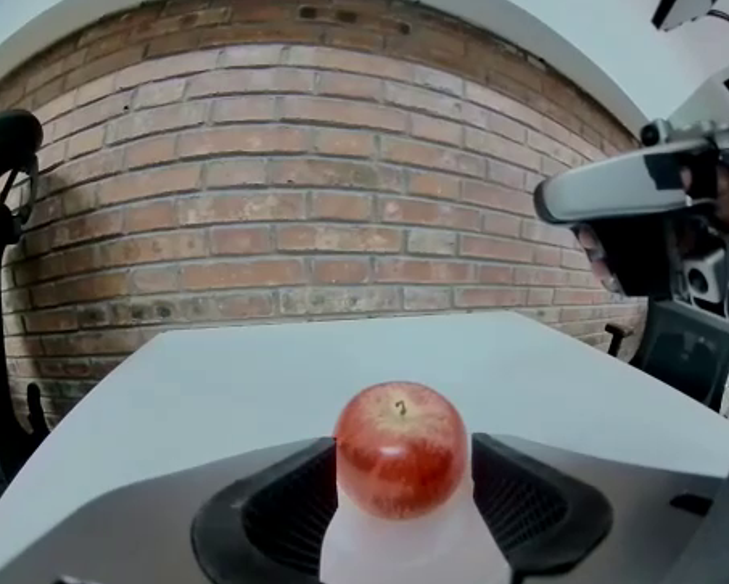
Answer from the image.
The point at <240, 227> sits 405mm from the camera.
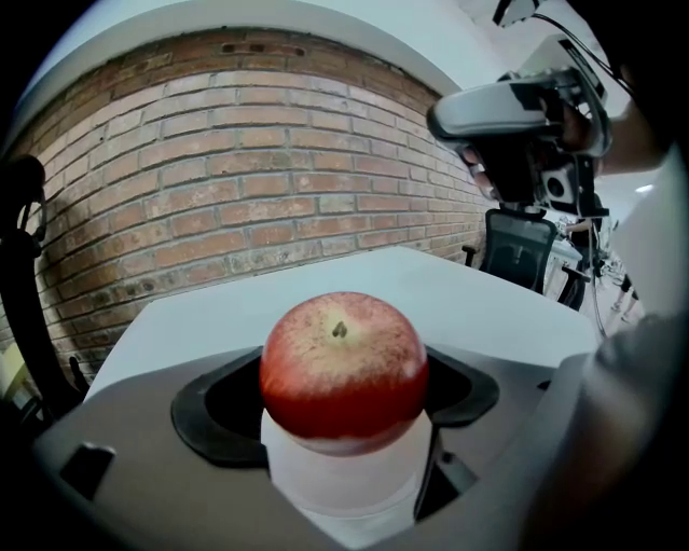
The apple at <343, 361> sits 68mm from the camera.
